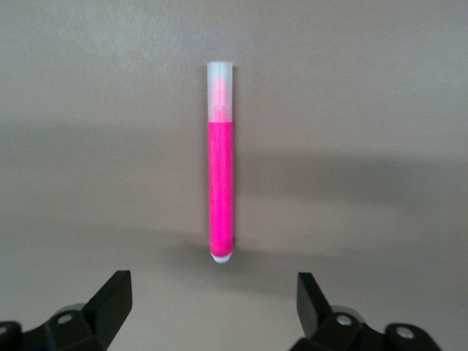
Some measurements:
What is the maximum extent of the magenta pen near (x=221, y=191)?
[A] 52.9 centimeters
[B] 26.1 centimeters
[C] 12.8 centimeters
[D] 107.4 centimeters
C
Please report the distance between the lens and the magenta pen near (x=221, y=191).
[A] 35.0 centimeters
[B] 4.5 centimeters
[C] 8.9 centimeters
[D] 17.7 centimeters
D
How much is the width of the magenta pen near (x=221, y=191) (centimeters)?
1.5 centimeters
